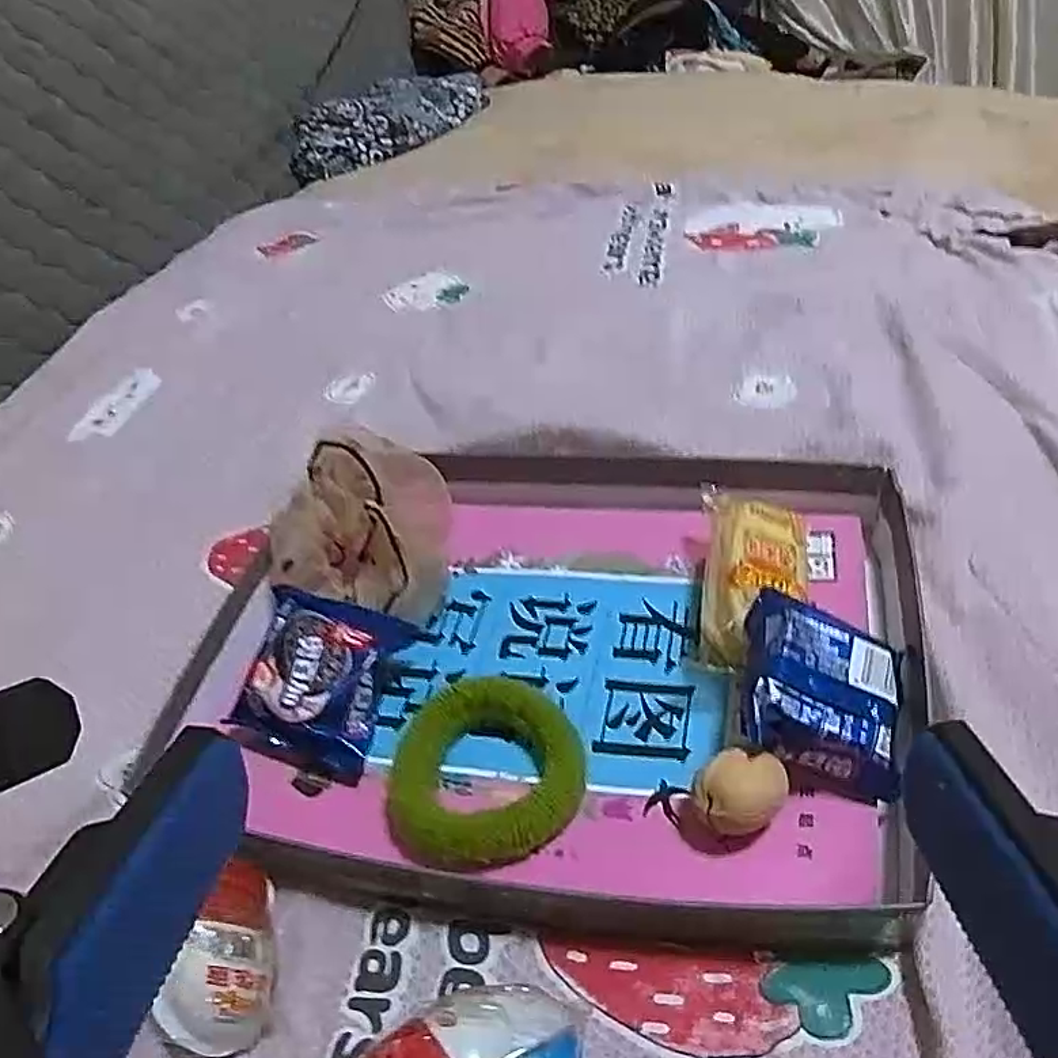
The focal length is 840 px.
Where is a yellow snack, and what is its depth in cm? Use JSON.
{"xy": [753, 571], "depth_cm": 33.9}
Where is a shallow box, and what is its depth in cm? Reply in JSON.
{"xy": [907, 633], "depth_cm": 32.4}
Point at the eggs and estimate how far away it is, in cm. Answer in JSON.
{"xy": [220, 960], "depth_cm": 22.1}
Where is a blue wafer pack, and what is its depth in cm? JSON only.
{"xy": [826, 696], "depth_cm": 28.2}
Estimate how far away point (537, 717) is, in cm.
31.3
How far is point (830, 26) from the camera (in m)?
2.09
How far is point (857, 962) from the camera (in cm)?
23.8
